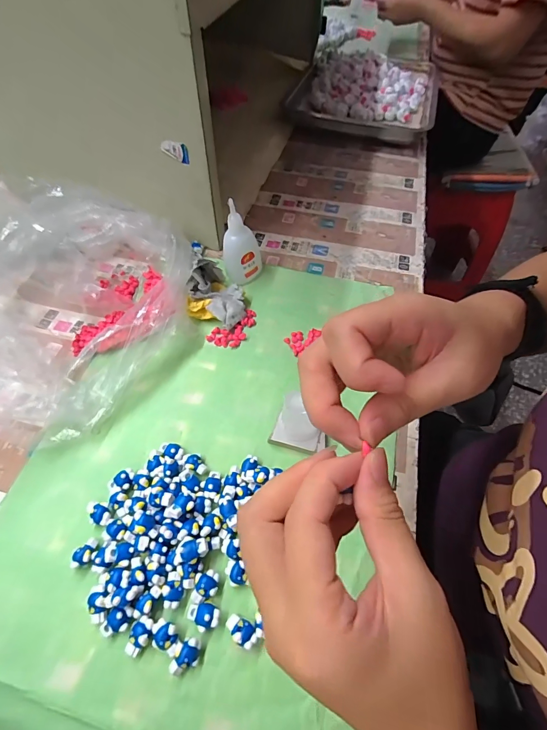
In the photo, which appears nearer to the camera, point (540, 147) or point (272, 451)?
point (272, 451)

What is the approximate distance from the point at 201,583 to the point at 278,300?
0.932 ft

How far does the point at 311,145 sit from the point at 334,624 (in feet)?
2.142

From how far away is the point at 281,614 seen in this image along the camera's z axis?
0.129 m

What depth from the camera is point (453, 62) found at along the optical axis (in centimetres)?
68.1

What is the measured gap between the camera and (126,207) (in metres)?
0.428

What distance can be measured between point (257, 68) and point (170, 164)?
1.515 feet

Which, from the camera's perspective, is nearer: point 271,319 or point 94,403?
point 94,403

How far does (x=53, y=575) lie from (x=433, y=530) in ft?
0.969

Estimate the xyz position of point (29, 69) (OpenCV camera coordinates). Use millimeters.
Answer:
(-231, -279, 339)

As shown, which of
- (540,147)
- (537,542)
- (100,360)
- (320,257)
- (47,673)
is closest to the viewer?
(537,542)

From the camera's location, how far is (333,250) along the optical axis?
456 mm

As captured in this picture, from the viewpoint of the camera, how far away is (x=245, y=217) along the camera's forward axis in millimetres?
495

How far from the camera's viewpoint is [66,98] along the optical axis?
352mm

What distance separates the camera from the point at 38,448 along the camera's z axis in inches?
11.98

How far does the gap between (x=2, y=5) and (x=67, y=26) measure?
5.5 cm

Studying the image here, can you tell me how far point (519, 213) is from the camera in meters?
1.331

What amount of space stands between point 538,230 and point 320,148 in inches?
47.07

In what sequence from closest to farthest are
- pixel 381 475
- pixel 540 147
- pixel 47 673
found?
pixel 381 475 → pixel 47 673 → pixel 540 147

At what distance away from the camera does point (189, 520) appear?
0.878 ft

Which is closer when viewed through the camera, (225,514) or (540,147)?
(225,514)

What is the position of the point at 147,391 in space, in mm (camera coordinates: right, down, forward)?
(-123, 26, 348)

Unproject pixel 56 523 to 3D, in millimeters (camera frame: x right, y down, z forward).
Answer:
(-169, 123, 279)
